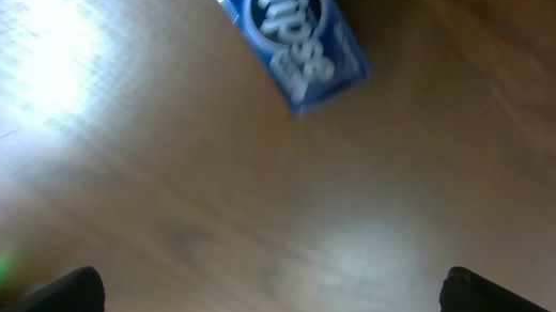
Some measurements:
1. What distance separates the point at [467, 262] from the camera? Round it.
27 cm, roughly.
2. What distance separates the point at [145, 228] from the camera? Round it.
23 cm, roughly.
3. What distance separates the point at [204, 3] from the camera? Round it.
15 cm, roughly.
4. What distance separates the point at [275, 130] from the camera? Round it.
19 cm, roughly.
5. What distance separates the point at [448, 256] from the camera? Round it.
26 cm, roughly.
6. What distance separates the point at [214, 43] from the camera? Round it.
16 cm, roughly.
